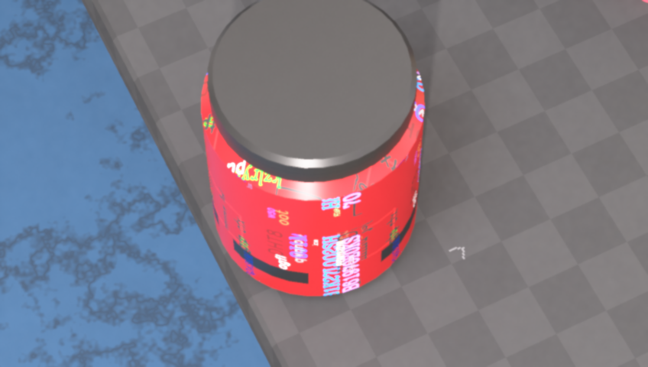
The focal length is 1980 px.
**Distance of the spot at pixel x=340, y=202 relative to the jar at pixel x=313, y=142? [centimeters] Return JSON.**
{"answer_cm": 2.8}

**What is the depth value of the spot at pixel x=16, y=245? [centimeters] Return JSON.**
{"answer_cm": 158.9}

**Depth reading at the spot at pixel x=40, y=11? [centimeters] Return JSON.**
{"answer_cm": 169.4}

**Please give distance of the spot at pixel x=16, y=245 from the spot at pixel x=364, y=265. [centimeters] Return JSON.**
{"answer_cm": 88.1}

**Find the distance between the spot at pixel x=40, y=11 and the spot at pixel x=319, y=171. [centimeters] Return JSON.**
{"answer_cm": 105.2}

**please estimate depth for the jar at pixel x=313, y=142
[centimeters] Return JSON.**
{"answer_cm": 67.9}

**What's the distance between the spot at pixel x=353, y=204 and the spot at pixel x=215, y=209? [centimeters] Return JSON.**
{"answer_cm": 7.6}

